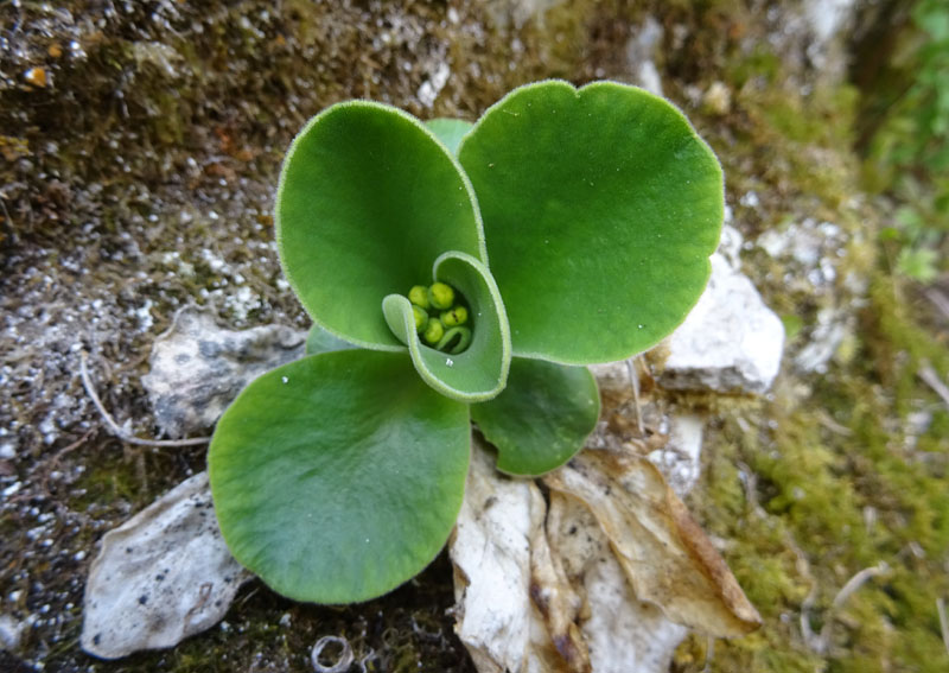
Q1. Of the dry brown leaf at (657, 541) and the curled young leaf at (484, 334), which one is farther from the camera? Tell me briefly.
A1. The dry brown leaf is farther.

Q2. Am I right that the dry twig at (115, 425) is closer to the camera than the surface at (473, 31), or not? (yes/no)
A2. Yes

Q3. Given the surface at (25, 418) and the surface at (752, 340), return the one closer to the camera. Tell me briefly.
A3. That would be the surface at (25, 418).

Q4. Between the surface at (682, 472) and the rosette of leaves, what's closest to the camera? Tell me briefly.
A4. The rosette of leaves, it seems.

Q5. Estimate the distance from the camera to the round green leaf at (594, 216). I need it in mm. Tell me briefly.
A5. It's roughly 126 mm from the lens.

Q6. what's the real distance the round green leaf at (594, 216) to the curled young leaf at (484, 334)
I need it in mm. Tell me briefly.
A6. I get 26 mm.

